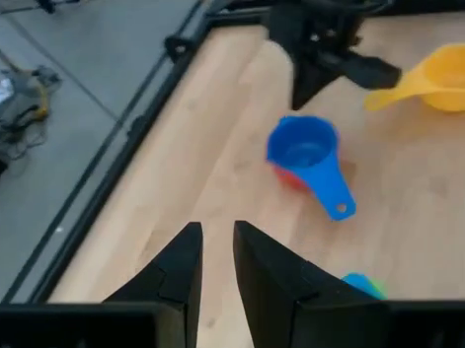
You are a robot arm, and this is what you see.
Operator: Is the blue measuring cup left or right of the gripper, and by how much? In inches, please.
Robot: Roughly 4.2 inches right for the blue measuring cup.
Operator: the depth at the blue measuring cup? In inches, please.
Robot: I'd say 13.5 inches.
